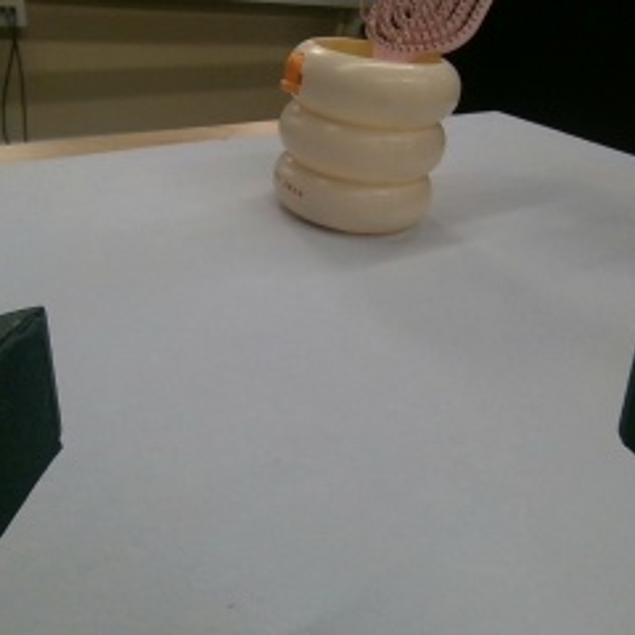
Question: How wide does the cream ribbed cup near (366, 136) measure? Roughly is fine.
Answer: 10 cm.

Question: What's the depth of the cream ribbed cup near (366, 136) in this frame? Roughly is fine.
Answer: 32 cm.

